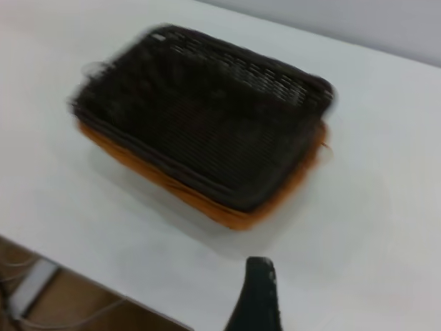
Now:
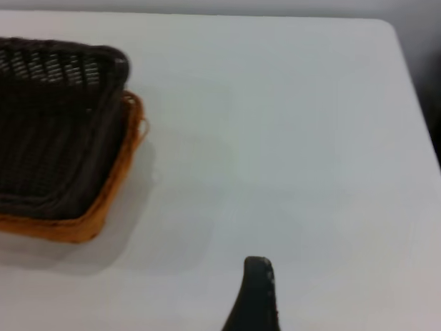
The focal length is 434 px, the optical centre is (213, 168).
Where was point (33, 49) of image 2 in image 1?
[256, 63]
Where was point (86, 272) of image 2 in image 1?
[232, 257]
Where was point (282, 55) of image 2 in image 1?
out of view
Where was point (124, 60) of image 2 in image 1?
[331, 93]
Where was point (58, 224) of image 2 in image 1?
[230, 212]
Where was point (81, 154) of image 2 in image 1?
[271, 163]
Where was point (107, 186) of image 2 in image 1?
[278, 195]
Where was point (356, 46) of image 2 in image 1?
out of view
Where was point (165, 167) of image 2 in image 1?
[325, 192]
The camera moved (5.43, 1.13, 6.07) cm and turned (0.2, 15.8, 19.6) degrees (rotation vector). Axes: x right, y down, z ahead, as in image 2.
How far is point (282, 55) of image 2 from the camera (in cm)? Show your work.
Same point in image 1: out of view, so can't triangulate
Depth by eye ~ 70.7 cm
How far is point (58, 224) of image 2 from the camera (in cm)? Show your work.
Same point in image 1: (230, 212)
Lens distortion: small
Without the rotation = (230, 212) rotated by (-0.2, -15.8, -19.6) degrees = (125, 227)
Shift in x = 125 - 58 = 67 px
Pixels from centre = 125 - 213 = -88 px
Depth = (focal length * move right - pixels from centre * move ahead) / shift = (434 * 5.43 - (-88) * 6.07) / 67 = (2356.62 - (-534.16)) / 67 = 2890.78 / 67 = 43.1 cm
